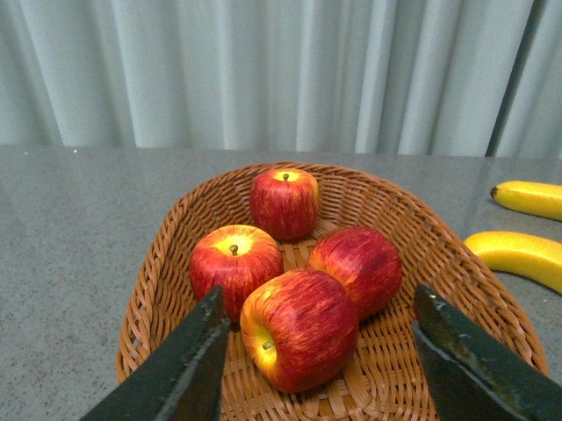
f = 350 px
Q1. For the brown wicker basket seen at [381, 386] to come early in a sideways sweep across the picture, which side should the sweep start on, left or right?
A1. right

Q2. Between saying the brown wicker basket seen at [381, 386] is on the photo's right and saying it is on the photo's left, which is the mistake, the first or the second?
A2. the second

